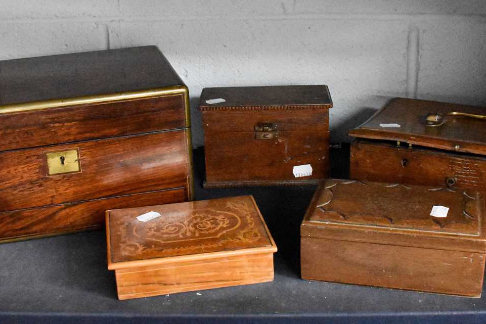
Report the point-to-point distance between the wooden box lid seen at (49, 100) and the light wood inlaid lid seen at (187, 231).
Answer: It's about 0.205 metres.
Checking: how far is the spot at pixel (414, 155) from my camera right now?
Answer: Close to 1.168 metres.
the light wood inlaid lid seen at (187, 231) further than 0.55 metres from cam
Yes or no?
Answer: yes
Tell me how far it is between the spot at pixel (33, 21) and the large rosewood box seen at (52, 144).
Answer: 0.321 metres or so.
